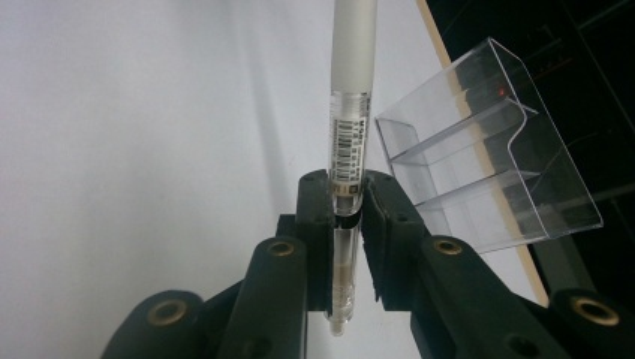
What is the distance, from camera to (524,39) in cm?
134.0

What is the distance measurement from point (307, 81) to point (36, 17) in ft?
0.506

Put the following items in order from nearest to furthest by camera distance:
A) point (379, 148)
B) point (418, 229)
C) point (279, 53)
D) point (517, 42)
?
point (418, 229) → point (279, 53) → point (379, 148) → point (517, 42)

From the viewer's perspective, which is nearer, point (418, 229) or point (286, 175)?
point (418, 229)

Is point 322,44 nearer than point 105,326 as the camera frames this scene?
No

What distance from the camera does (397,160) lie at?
258 millimetres

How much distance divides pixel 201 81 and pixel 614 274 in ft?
5.660

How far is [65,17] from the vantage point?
0.151m

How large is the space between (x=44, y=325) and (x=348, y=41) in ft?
0.427

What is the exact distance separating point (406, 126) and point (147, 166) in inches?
7.24

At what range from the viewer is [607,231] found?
1307 millimetres

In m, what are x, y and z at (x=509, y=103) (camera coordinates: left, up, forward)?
(-0.115, 0.045, 0.192)

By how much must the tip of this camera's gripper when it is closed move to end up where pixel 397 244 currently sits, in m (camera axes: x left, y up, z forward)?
(-0.009, -0.008, -0.039)

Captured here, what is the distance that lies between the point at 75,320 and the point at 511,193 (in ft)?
0.713

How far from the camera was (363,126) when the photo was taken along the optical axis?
79 mm

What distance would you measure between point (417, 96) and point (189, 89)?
0.161 meters

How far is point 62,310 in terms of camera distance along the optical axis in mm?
111

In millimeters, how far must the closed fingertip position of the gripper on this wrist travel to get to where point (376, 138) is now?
167

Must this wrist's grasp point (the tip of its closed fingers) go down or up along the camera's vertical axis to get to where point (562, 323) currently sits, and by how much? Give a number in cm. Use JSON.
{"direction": "down", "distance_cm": 1.7}

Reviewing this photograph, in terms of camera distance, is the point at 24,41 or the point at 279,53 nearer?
the point at 24,41

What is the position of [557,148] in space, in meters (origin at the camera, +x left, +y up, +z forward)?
(-0.167, 0.021, 0.223)

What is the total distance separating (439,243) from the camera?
0.230 ft

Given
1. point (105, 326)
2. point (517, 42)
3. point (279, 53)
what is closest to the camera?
point (105, 326)

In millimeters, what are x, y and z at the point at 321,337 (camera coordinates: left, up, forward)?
(-2, -82, 168)

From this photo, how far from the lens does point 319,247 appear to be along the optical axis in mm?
75

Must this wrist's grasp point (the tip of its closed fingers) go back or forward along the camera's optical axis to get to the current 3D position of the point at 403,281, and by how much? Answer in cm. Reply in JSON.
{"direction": "back", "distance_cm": 3.6}

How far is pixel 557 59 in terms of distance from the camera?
4.631ft
